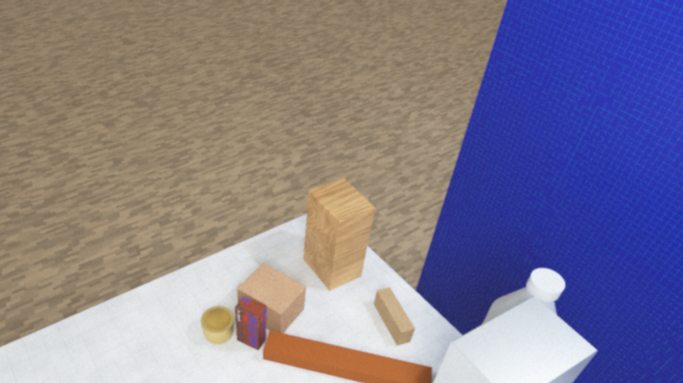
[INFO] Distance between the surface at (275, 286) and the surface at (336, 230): 0.109 m
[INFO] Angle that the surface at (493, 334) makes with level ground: 0 degrees
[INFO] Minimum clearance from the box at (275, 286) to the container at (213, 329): 0.020 m
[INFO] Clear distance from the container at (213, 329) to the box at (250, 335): 0.007 m
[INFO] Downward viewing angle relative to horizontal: 39 degrees
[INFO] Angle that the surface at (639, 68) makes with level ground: 90 degrees
